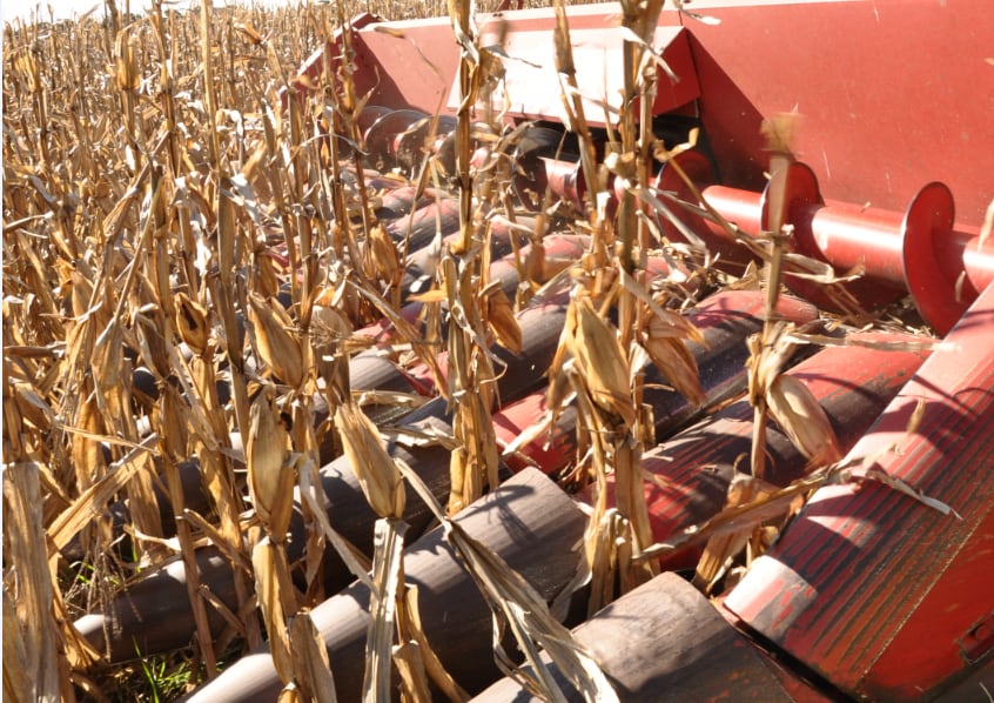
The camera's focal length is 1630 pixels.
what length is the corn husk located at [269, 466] About 0.25 m, I think.
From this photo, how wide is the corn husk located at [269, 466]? Looks like 0.07 m.
